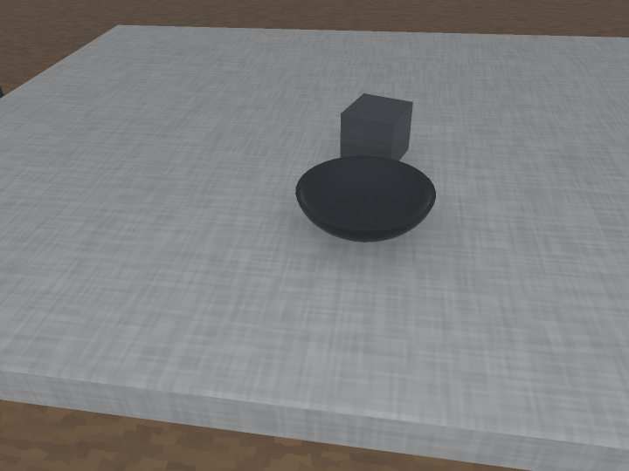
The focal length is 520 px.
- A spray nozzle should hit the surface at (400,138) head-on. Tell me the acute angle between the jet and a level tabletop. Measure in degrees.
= 0
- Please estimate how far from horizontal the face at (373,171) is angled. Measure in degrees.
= 58
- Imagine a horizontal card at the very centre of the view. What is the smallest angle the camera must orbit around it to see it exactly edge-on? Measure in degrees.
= 37
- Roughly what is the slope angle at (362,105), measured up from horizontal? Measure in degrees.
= 0
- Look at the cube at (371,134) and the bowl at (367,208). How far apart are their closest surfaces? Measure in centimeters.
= 2
